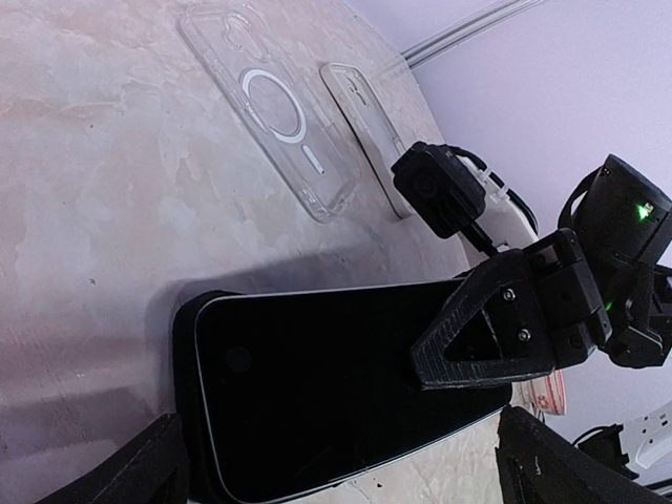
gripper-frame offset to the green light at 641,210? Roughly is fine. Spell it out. right: one hundred sixty-seven millimetres, up: thirty-nine millimetres, forward: eighty-seven millimetres
